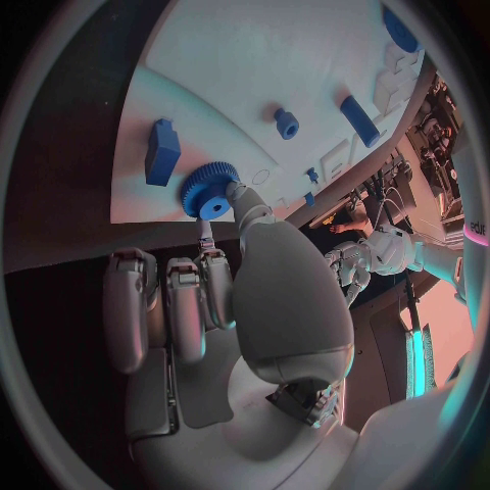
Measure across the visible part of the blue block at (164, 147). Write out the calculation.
Real span ≈ 3.0 cm
Edges: (158, 185), (169, 120)
Apparent span = √((169 - 158)² + (185 - 120)²) = 66 px
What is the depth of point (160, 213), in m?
0.128
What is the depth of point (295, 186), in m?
0.220
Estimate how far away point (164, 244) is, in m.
0.200
